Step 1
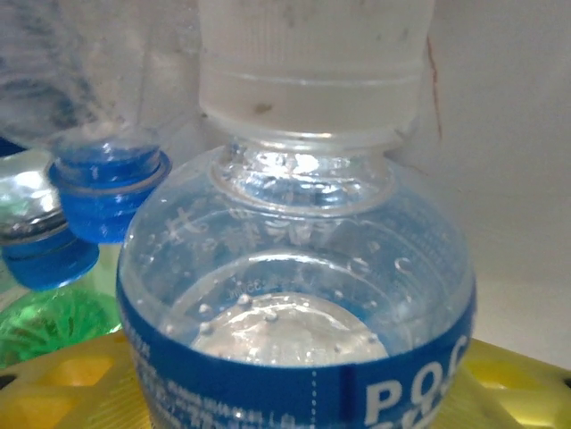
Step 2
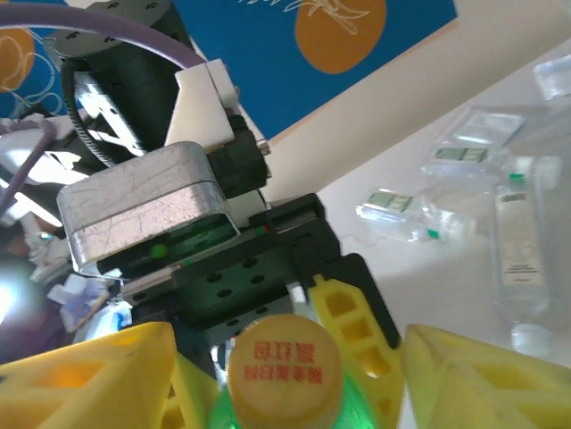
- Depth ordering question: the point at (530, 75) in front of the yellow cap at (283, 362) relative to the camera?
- No.
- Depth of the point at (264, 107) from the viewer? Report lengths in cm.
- I'd estimate 67 cm.
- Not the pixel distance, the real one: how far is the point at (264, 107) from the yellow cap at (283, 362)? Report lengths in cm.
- Around 63 cm, point to point.
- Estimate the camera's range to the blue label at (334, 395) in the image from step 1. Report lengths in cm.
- 5 cm, roughly.
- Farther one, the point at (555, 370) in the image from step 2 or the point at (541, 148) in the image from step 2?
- The more distant is the point at (541, 148) in the image from step 2.
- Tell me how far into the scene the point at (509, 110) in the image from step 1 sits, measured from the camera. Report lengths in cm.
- Approximately 7 cm.
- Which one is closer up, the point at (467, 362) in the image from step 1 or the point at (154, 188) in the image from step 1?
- The closer one is the point at (467, 362) in the image from step 1.
